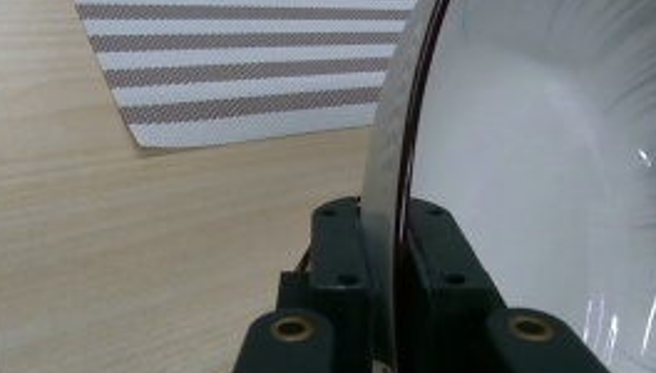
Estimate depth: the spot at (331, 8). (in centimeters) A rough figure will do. Maybe 33 centimeters.
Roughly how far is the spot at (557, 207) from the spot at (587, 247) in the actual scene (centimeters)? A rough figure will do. The distance is about 2 centimeters.
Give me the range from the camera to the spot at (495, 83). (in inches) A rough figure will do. 6 inches.
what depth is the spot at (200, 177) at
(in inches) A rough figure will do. It's roughly 8 inches from the lens.
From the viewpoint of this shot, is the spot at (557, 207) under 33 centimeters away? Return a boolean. true
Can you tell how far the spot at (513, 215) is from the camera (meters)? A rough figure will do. 0.16 meters, roughly.
